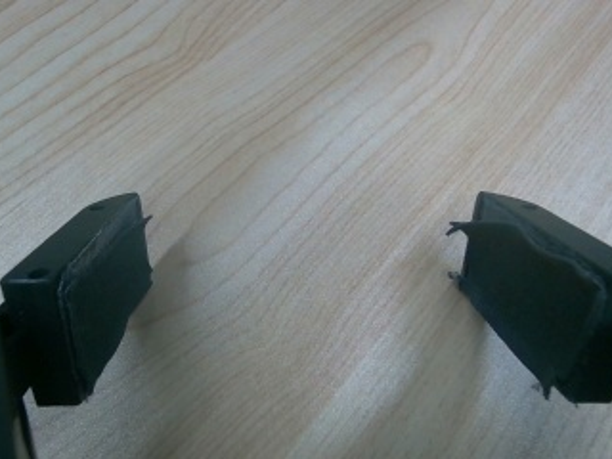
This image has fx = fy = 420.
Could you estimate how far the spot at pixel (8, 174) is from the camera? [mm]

111

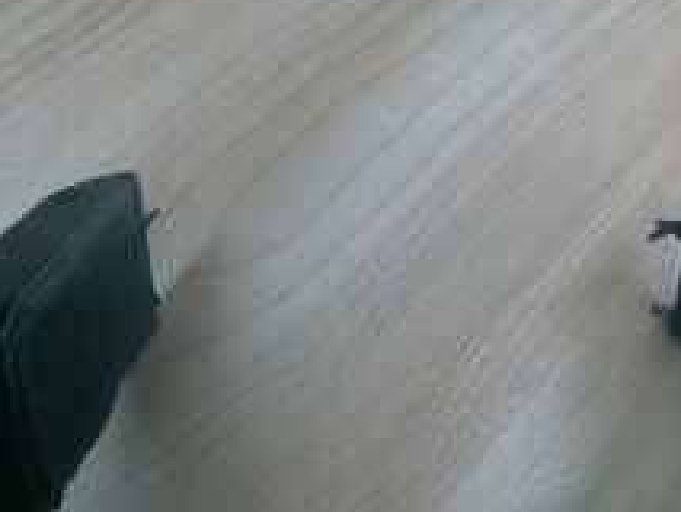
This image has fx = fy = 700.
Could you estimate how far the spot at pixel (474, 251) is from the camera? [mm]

109

